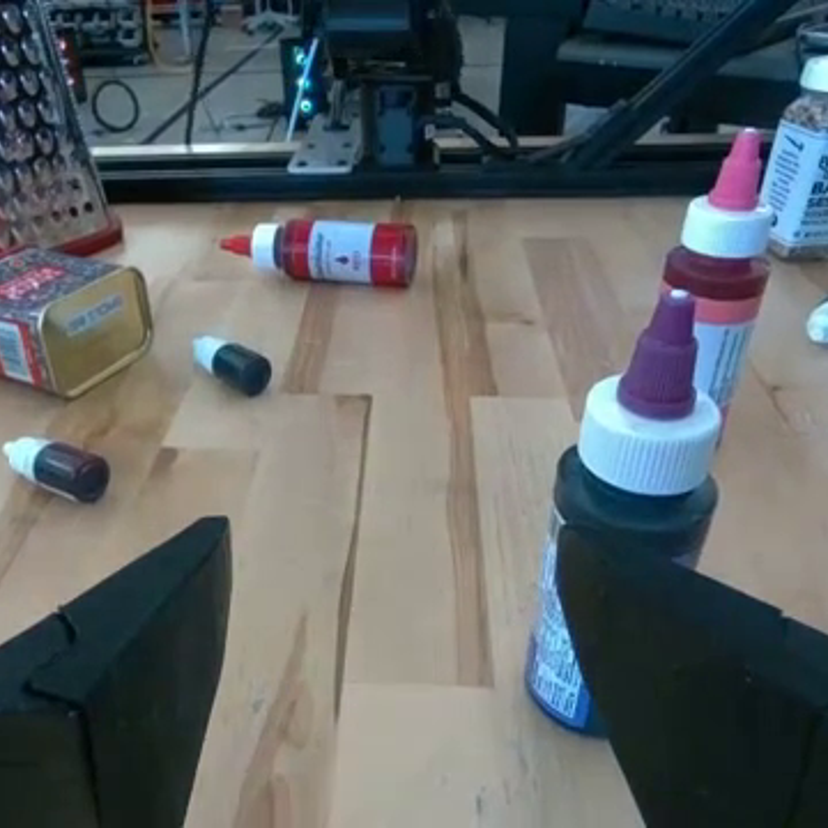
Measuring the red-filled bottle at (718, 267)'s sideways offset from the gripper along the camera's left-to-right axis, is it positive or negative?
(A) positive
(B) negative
A
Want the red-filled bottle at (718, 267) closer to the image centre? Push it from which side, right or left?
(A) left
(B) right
B
